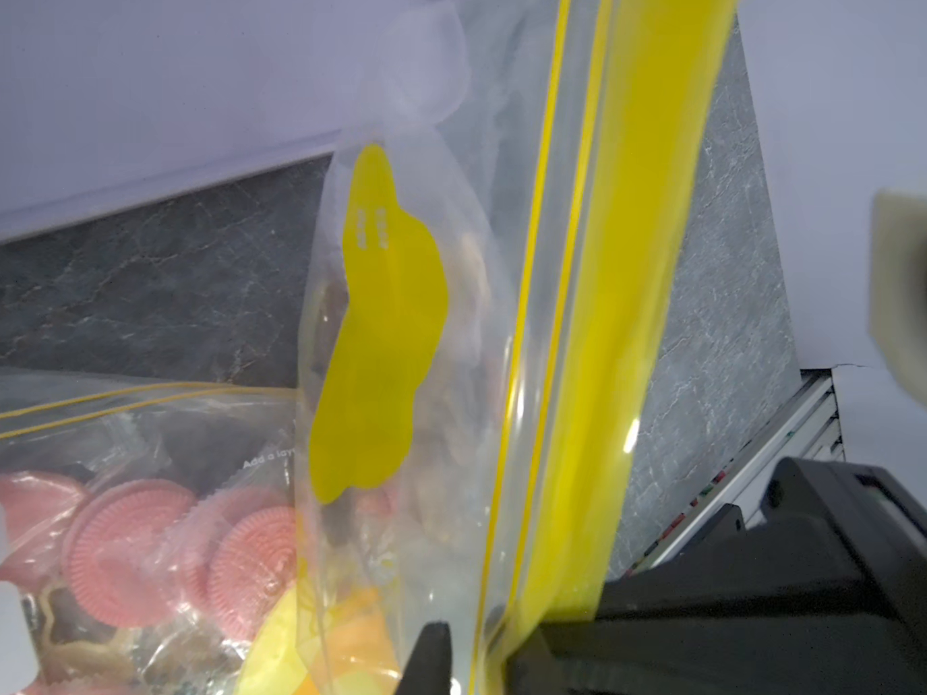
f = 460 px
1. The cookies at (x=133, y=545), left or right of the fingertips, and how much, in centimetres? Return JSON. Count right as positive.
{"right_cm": -11.7}
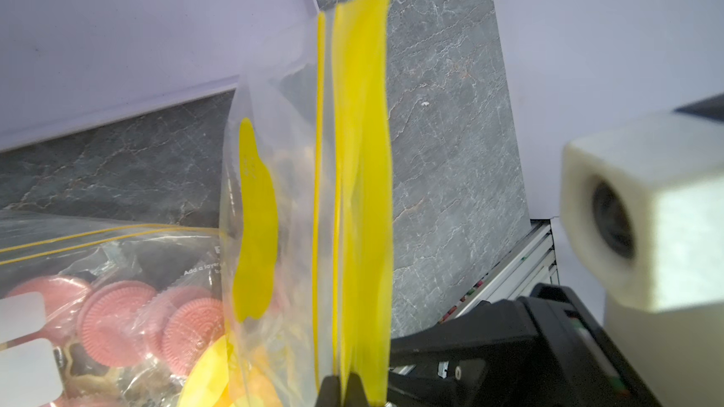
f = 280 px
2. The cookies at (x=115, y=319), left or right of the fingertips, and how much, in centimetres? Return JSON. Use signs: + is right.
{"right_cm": -12.3}
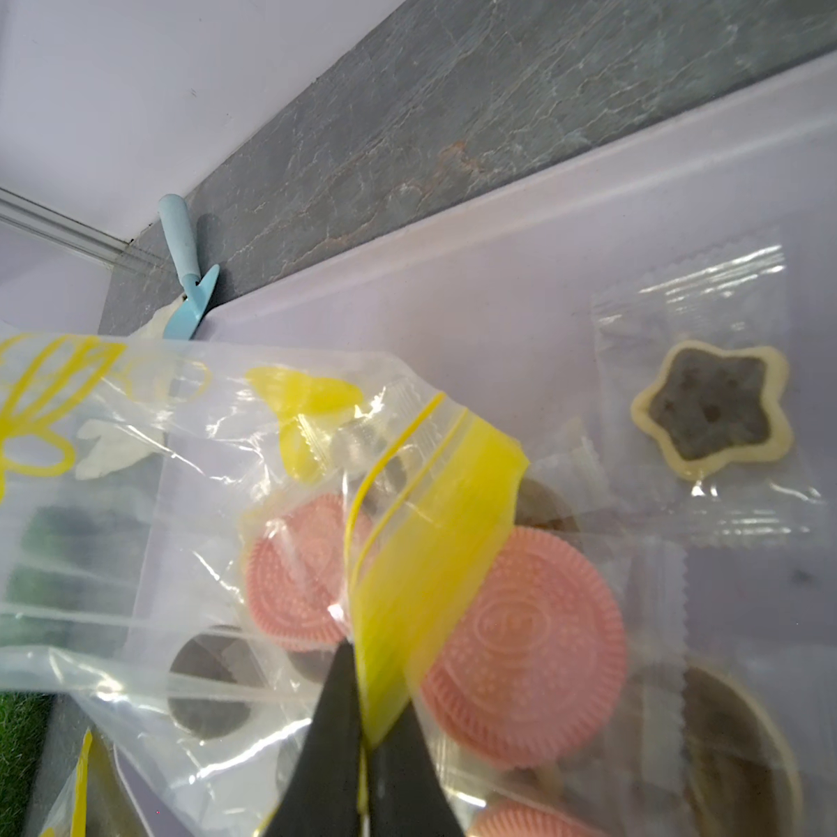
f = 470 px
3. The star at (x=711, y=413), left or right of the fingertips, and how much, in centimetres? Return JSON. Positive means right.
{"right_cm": 8.0}
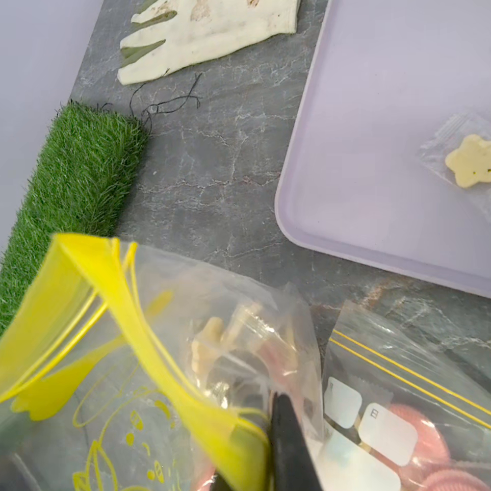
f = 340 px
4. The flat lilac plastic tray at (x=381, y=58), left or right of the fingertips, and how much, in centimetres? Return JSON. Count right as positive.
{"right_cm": 8.8}
